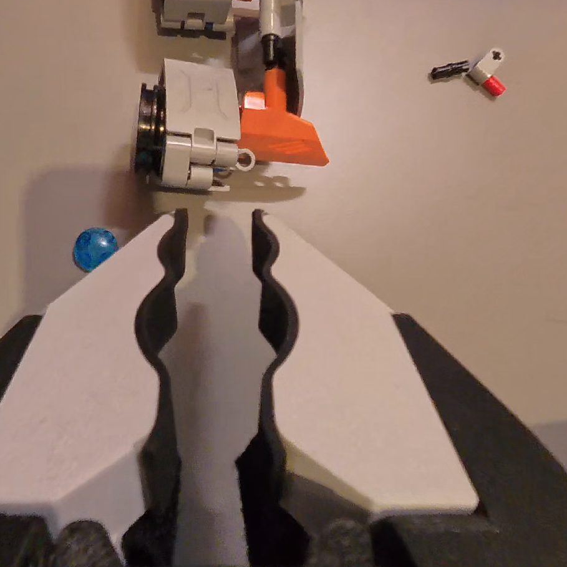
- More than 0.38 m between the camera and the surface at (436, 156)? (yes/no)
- No.
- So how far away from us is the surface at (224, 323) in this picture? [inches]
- Approx. 7.5 in.
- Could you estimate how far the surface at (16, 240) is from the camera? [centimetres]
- Approx. 17.1 cm.
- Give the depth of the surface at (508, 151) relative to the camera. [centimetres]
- Approx. 23.6 cm.
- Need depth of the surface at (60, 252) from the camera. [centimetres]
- Approx. 17.5 cm.
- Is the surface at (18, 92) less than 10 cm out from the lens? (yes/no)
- No.
